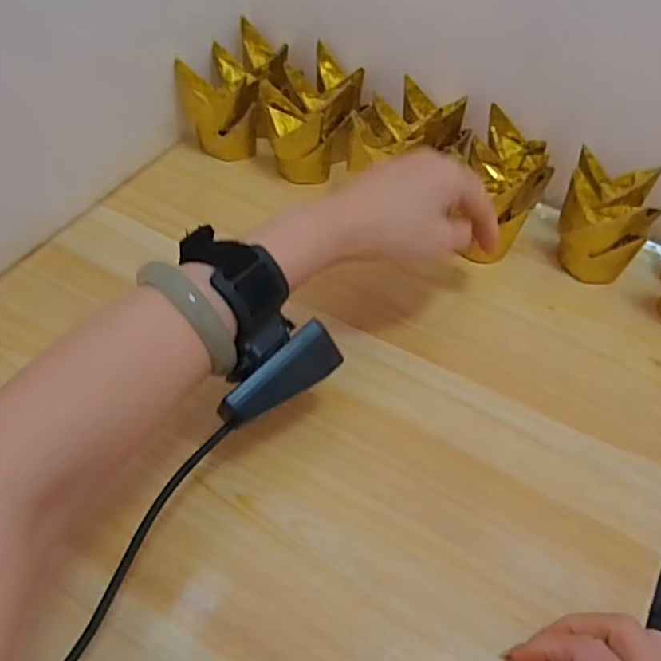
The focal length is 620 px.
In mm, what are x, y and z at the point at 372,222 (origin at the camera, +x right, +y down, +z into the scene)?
(24, -61, 357)

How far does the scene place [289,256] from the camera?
0.333 metres

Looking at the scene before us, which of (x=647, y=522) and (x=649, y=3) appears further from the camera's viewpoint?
(x=649, y=3)

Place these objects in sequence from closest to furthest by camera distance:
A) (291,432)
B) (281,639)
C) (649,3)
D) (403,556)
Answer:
(281,639)
(403,556)
(291,432)
(649,3)

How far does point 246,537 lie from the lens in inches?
12.81

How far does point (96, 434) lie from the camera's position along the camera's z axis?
0.251 meters

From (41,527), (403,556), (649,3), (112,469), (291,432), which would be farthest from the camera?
(649,3)

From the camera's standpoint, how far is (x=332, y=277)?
0.445 metres

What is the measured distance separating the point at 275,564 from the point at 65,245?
0.956 ft

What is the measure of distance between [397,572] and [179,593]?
0.366ft

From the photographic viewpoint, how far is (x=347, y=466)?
356 mm

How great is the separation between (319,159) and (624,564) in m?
0.368

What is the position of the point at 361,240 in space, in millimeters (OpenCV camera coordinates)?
(18, -50, 350)

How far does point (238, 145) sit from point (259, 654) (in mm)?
404

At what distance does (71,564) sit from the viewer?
30.7 cm

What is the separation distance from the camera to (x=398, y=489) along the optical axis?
0.347 meters

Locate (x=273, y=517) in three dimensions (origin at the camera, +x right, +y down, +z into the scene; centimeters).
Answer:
(-3.2, 10.3, 33.4)

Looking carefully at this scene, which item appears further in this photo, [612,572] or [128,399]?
[612,572]

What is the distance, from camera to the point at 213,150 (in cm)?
54.2

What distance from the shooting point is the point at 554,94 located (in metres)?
0.527

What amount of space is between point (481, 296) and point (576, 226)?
0.272 ft

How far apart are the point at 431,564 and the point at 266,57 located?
451mm

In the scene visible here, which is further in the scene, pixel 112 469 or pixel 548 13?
pixel 548 13
